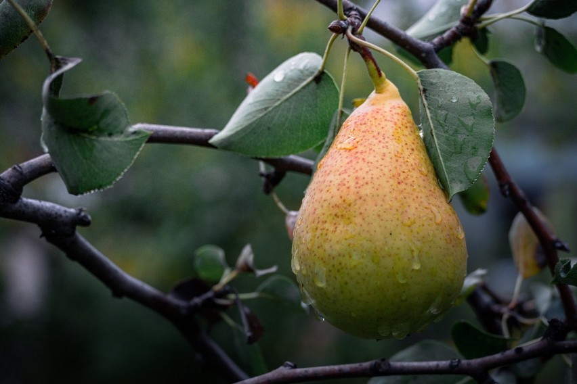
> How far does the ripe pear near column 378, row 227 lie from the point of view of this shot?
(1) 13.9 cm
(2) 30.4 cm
2
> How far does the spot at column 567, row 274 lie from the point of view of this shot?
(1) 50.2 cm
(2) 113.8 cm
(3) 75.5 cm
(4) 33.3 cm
4
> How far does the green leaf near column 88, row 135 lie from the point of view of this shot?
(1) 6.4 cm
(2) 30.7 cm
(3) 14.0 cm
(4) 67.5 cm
2
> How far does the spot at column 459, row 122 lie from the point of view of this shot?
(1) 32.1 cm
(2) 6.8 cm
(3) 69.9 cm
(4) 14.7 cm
1
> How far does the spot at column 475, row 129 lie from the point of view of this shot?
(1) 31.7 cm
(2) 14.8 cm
1
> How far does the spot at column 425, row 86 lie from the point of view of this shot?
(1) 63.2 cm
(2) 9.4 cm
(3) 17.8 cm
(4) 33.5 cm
4
